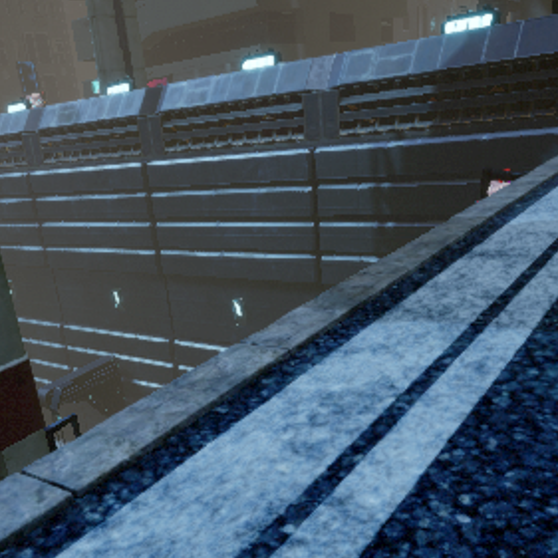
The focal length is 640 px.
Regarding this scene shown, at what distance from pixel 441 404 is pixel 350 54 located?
16.4m

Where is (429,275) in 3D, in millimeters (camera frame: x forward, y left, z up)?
(3925, -864, -12)

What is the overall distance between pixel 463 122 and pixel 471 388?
14.5 meters

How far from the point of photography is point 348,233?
17.5 m

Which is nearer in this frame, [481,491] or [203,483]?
[481,491]

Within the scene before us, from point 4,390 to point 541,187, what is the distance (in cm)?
688

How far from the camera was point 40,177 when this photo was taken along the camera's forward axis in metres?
23.4

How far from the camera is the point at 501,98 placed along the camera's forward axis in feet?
50.5

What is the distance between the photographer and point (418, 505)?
1636 mm

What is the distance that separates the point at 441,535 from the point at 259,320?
18612 millimetres

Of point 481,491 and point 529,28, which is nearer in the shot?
point 481,491

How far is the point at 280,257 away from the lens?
18853 mm

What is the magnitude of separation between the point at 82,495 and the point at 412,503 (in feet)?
3.11

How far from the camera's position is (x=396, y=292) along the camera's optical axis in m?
3.62

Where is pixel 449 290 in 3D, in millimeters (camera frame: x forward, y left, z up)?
(3487, -872, -94)

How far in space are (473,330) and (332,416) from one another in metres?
0.98

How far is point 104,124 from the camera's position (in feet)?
71.2

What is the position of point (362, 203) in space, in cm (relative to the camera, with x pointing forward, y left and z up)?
(1715, -203, 177)

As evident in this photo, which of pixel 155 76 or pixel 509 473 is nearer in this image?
pixel 509 473

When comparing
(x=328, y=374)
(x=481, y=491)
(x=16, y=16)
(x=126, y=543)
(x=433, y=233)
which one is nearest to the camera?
(x=126, y=543)

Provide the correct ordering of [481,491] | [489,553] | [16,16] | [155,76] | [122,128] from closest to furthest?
[489,553], [481,491], [122,128], [155,76], [16,16]

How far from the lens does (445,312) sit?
10.3ft

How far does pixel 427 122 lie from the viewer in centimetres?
1635
